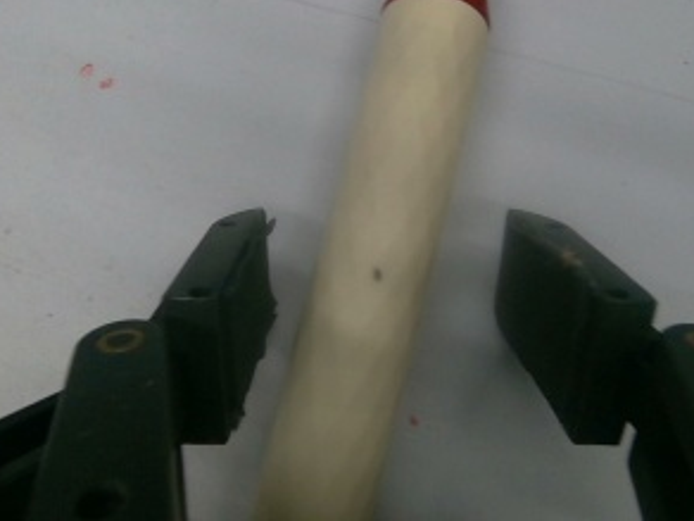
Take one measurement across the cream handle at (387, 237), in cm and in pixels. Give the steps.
Actual size ≈ 1.8 cm
Edges: (331, 223), (432, 249)
Apparent size = √((432 − 331)² + (249 − 223)²) = 104 px
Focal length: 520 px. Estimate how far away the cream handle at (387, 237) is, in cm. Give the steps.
Distance from the camera = focal length × actual size / apparent size = 520 × 1.8 / 104 = 9.0 cm
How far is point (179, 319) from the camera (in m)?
0.07
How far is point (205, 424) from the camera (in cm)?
6.9
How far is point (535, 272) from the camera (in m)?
0.08
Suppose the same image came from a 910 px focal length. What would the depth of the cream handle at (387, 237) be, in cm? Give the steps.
Distance from the camera = focal length × actual size / apparent size = 910 × 1.8 / 104 = 15.8 cm
